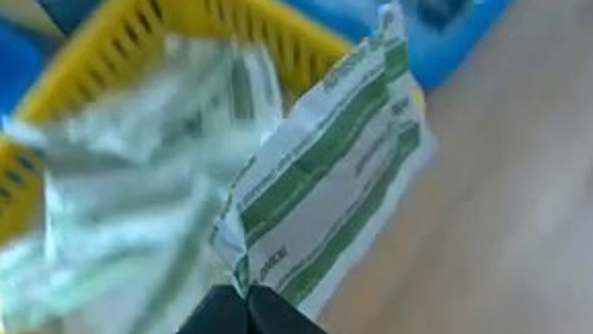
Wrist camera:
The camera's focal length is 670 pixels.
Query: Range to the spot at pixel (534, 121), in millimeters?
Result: ~270 mm
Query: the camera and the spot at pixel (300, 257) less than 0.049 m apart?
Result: No
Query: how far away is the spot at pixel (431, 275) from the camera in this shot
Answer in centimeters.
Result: ~25.5 cm
